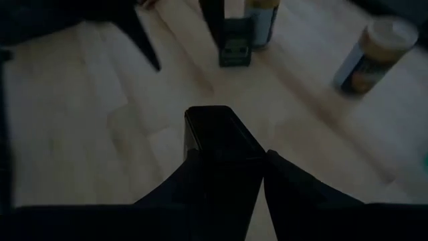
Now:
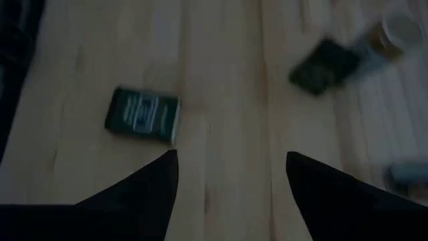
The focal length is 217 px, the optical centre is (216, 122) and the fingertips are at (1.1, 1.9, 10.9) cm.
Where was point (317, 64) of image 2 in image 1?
[227, 38]
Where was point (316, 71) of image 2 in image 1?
[230, 44]
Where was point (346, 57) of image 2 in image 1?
[245, 24]
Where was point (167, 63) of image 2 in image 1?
[119, 107]
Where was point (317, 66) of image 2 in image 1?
[228, 39]
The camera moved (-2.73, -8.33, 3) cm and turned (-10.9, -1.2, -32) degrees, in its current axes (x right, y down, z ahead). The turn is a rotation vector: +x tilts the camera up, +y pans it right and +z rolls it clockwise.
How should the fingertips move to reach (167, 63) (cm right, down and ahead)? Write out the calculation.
Match in image 1: (119, 107)
Lens distortion: small
Without the rotation = (119, 107) rotated by (10.9, 1.2, 32) degrees = (154, 16)
Parallax in y = 16 − 63 = -47 px
Pixels from centre = 16 − 122 = -106 px
Depth = (focal length × move down − pixels from centre × move ahead) ÷ parallax = (217 × (-8.33) − (-106) × 3) ÷ (-47) = (-1807.61 − (-318)) ÷ (-47) = -1489.61 ÷ (-47) = 31.7 cm
Right of the camera = (x − centre x) × depth ÷ focal length = (167 − 216) × 31.7 ÷ 217 = -7.2 cm
Down from the camera = (y − centre y) × depth ÷ focal length = (63 − 122) × 31.7 ÷ 217 = -8.6 cm
From the fingertips = (right, down, depth) − fingertips = (-7.2, -8.6, 31.7) − (1.1, 1.9, 10.9) = (-8.3, -10.5, 20.8) cm
Would closing now pinch that exact spot? no
